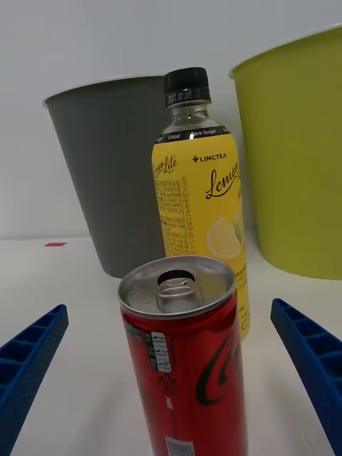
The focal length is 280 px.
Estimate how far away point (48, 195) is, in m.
0.555
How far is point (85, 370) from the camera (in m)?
0.221
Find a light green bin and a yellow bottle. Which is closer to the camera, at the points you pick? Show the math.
Light green bin: at (291, 111), depth ≈ 25.1 cm
Yellow bottle: at (196, 172), depth ≈ 17.7 cm
Depths: 17.7 < 25.1
Closer: yellow bottle
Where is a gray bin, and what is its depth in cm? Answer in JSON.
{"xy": [107, 143], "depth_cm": 29.0}
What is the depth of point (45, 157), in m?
0.522
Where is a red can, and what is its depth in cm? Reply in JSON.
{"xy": [183, 333], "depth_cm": 10.3}
